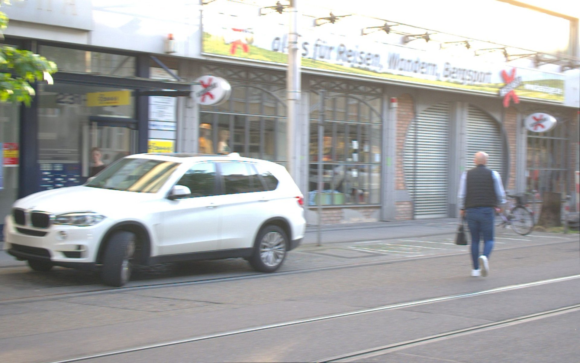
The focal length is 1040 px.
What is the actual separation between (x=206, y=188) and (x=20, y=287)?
13.0 ft

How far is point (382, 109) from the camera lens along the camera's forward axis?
90.6 feet

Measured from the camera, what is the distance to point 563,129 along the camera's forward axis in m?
32.6

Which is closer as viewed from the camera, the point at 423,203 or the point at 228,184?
the point at 228,184

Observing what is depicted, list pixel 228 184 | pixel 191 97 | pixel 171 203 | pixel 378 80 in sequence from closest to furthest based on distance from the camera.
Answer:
pixel 171 203
pixel 228 184
pixel 191 97
pixel 378 80

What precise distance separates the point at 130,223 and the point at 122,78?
27.0 feet

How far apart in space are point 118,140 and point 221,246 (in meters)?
7.19

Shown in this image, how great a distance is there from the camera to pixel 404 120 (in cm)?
2781

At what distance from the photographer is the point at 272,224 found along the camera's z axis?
15.5 meters

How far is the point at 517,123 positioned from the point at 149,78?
51.3ft

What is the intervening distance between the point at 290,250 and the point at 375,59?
1086cm

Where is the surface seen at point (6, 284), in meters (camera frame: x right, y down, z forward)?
(-3.78, 1.42, 13.89)

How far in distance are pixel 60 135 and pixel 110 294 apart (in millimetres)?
6372

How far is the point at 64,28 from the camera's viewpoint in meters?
18.4

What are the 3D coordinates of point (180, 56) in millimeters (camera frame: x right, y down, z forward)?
(-2132, -2400, 20549)

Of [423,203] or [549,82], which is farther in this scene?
[549,82]

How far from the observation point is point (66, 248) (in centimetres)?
1319

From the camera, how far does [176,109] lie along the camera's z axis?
2148cm

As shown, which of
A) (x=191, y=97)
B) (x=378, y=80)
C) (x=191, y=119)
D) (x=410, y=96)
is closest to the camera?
(x=191, y=97)

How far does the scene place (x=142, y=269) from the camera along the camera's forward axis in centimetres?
1396

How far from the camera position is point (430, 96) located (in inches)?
1139

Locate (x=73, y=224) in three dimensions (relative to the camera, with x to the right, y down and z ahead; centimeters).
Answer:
(-273, 58, 1315)

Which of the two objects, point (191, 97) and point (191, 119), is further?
point (191, 119)
